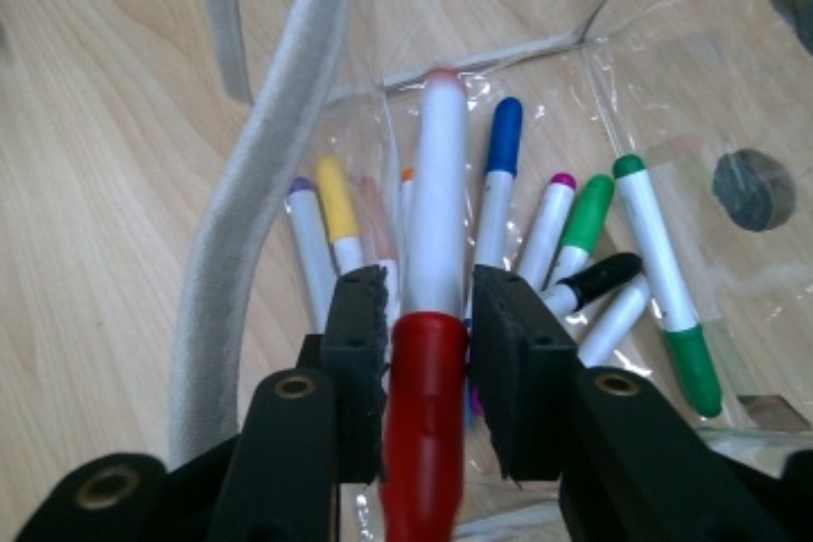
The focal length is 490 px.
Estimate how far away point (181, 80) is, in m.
0.280
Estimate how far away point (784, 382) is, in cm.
25.8
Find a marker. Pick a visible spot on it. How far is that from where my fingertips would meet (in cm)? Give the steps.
Where the fingertips would meet: at (424, 300), depth ≈ 11.2 cm
Marker: at (667, 285), depth ≈ 23.8 cm
Forward = object depth - fingertip depth = 23.8 - 11.2 = 12.6 cm
Right of the fingertips ≈ 12.9 cm
Down from the fingertips ≈ 0.1 cm
Straight-line distance = √(forward² + right² + down²) = √(12.6² + 12.9² + 0.1²) = 18.0 cm
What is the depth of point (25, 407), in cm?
24.0
